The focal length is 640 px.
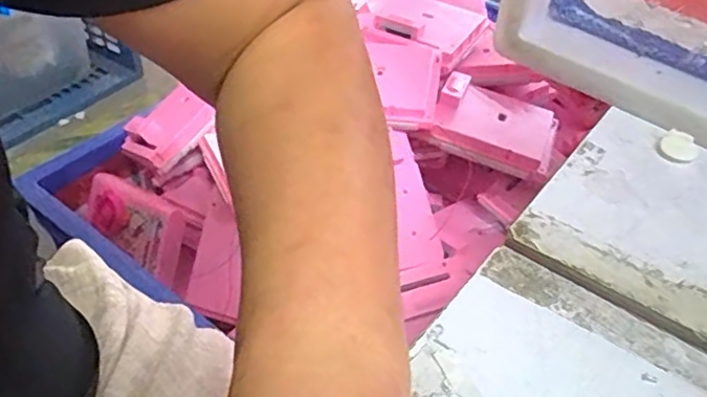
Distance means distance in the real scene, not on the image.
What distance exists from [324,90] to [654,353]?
0.200 m

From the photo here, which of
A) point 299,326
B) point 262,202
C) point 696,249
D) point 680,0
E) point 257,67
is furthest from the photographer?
point 680,0

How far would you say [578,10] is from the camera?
0.491m

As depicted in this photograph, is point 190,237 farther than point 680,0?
Yes

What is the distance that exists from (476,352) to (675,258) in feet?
0.422

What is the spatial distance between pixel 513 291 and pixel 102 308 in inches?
9.43

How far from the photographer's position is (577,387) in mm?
288

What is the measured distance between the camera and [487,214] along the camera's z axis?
2.357ft

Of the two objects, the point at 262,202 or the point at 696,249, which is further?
the point at 696,249

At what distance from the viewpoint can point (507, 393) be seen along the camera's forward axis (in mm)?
284

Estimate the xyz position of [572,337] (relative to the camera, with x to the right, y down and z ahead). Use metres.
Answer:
(0.108, 0.069, 0.309)

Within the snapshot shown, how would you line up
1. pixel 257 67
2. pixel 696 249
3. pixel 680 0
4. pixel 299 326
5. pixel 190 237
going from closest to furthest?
pixel 299 326 → pixel 257 67 → pixel 696 249 → pixel 680 0 → pixel 190 237

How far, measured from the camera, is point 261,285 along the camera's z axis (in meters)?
0.203

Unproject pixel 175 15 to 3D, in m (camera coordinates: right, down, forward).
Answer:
(-0.074, -0.076, 0.269)

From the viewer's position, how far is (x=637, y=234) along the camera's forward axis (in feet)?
1.148

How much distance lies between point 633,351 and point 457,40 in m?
0.555

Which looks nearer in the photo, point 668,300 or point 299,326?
point 299,326

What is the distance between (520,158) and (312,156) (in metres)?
0.470

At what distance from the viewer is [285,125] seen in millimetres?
254

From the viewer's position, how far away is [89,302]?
15.31 inches

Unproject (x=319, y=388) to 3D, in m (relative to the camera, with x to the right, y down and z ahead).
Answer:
(-0.009, 0.053, 0.178)

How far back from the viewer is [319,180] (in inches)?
9.36

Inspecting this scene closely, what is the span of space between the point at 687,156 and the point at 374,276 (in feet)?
0.925
